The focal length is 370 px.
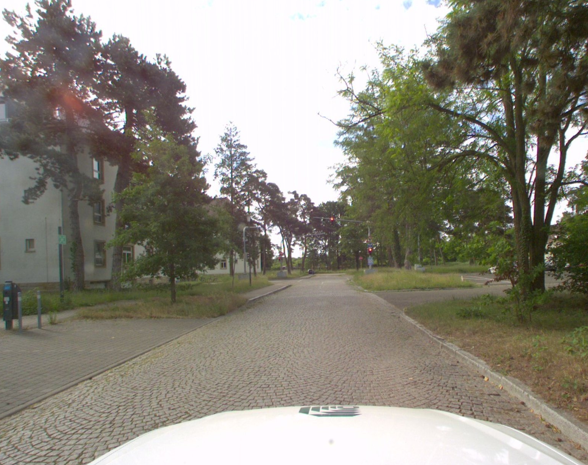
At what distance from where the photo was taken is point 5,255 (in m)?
27.7

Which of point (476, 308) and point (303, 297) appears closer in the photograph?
point (476, 308)

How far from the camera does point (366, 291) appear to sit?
23033 mm

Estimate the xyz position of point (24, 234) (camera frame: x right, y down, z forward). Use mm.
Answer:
(-18763, 244, 27708)

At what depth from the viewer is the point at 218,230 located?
1726 cm

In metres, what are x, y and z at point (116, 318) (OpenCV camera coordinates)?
(-6.16, 3.01, 13.26)

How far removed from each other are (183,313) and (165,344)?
4.98 meters

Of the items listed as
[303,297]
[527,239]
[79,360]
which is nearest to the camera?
[79,360]

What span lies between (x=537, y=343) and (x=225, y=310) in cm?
1091

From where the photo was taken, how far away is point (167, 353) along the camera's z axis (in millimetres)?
7462

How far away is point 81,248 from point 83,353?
19002 mm

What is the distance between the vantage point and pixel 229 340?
26.5 ft

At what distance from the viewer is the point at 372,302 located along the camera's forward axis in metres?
15.6

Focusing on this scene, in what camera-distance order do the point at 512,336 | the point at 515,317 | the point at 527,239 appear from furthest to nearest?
the point at 527,239
the point at 515,317
the point at 512,336

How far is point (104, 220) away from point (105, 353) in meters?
27.6

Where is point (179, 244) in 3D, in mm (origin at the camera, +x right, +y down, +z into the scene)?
(-4576, 544, 15423)

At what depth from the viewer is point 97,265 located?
31.3m

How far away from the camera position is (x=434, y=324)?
7941mm

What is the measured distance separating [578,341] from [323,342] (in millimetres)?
4315

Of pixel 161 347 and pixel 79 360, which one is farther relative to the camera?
pixel 161 347

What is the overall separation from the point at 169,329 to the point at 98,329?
2.04 metres

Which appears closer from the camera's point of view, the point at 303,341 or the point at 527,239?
the point at 303,341

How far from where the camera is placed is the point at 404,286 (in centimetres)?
2222
